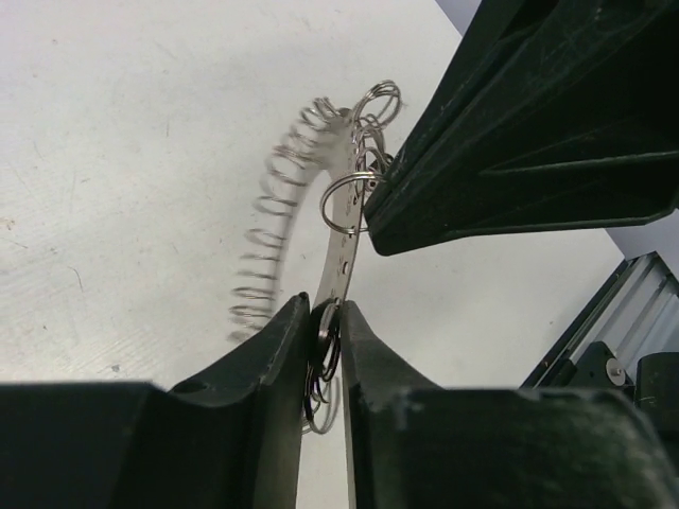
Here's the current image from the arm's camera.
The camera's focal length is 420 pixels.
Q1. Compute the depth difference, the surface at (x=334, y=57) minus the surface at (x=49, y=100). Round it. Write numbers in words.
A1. Fourteen centimetres

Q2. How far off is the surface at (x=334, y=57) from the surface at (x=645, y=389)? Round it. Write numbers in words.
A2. Forty-four centimetres

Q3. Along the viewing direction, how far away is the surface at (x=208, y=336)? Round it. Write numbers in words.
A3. Thirty-one centimetres

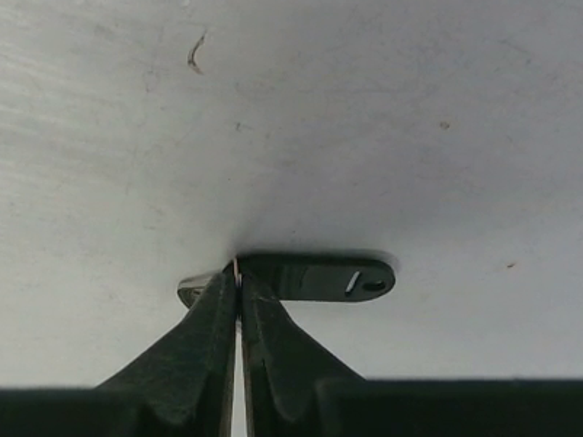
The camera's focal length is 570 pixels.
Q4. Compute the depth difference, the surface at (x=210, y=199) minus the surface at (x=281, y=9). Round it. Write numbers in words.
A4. Four centimetres

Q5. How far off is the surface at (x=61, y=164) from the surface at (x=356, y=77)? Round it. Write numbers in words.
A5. Seven centimetres

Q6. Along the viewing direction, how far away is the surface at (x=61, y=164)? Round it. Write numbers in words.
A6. Twelve centimetres

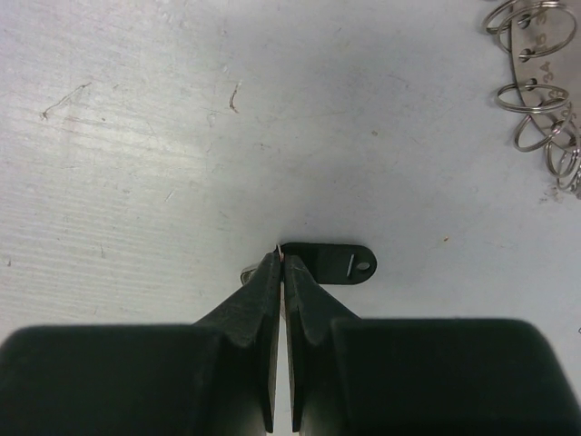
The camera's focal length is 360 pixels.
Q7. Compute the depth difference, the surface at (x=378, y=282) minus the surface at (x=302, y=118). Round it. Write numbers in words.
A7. Four centimetres

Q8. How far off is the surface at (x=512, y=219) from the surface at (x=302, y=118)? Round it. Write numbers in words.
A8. Eleven centimetres

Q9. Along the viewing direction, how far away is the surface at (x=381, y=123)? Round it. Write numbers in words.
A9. Fourteen centimetres

